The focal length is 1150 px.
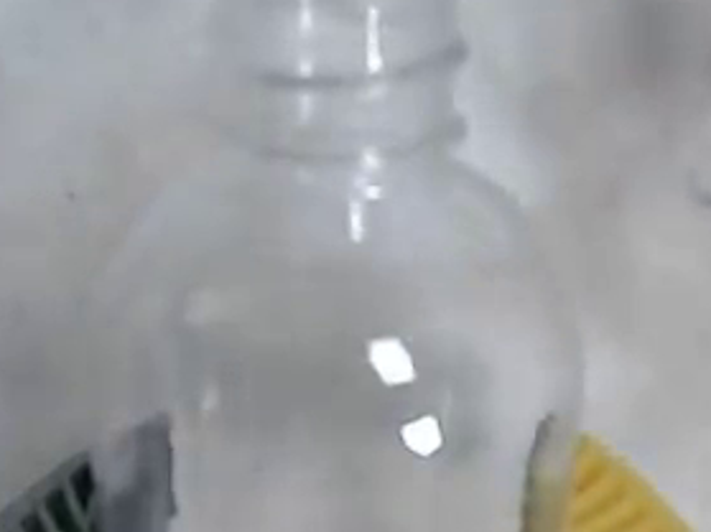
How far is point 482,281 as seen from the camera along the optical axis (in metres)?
0.134

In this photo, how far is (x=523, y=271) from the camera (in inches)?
5.10

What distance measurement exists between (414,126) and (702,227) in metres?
0.034

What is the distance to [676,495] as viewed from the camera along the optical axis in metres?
0.134

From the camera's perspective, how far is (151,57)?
12.1 cm

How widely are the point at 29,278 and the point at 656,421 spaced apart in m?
0.072

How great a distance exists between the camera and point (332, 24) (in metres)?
0.126

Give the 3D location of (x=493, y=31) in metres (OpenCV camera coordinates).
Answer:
(0.014, -0.024, 0.118)

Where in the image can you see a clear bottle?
[345, 263]

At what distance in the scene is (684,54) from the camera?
119 millimetres

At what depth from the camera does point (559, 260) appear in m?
0.126

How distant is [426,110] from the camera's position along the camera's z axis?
0.432 ft

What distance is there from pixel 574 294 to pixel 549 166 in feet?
0.048

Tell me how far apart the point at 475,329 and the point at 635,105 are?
1.22 inches

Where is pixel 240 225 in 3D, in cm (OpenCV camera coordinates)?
(-1.3, -0.5, 13.4)
